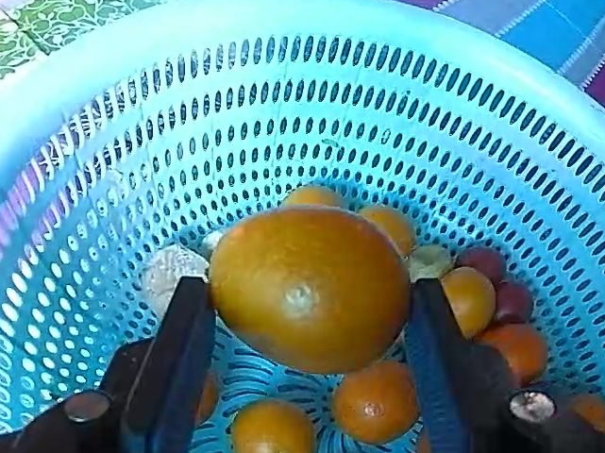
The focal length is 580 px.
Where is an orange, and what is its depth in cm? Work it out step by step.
Location: (307, 284)
Edges: (209, 277), (409, 300)
Size in the image = sqrt((409 - 209)**2 + (300 - 277)**2) = 201 px
True size ~ 3.9 cm
Depth = focal length * true size / size in the image = 580 * 3.9 / 201 = 11.3 cm
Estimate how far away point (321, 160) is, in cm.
26.8
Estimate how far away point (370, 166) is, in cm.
27.3
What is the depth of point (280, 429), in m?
0.19
